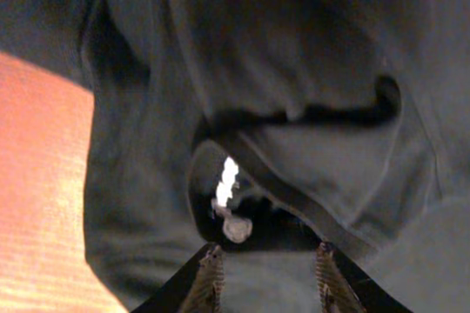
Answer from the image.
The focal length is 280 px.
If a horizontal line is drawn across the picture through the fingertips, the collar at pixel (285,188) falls above it.
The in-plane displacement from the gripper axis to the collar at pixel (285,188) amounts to 1.0 centimeters right and 2.0 centimeters down.
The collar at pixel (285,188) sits 7.8 centimeters from the gripper's fingertips.
